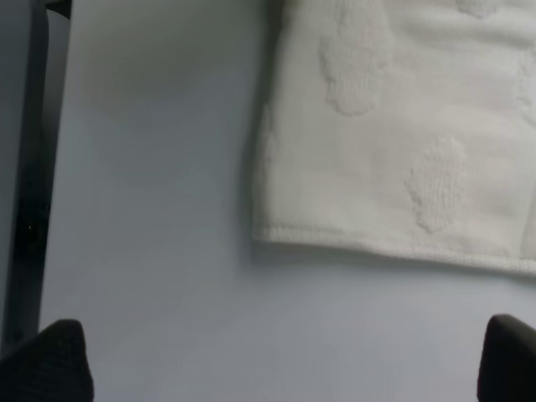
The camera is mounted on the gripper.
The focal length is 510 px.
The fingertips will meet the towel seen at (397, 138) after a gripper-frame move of 5.4 cm right, 1.6 cm up and 10.7 cm forward.
